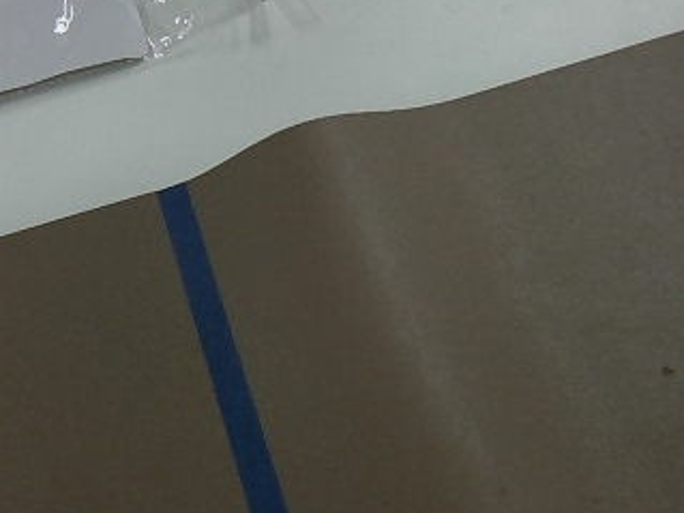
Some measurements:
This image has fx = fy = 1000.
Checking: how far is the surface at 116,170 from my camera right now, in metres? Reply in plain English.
The depth of the surface at 116,170 is 0.470 m.

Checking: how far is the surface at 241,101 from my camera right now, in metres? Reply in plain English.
The depth of the surface at 241,101 is 0.489 m.

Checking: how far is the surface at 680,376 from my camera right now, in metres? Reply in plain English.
The depth of the surface at 680,376 is 0.287 m.

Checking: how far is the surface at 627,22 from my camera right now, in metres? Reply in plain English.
The depth of the surface at 627,22 is 0.505 m.

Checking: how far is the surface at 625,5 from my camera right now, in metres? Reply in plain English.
The depth of the surface at 625,5 is 0.511 m.

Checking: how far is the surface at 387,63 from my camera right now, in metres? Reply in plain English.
The depth of the surface at 387,63 is 0.498 m.

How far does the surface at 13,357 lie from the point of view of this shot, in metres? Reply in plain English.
The distance from the camera to the surface at 13,357 is 0.302 m.

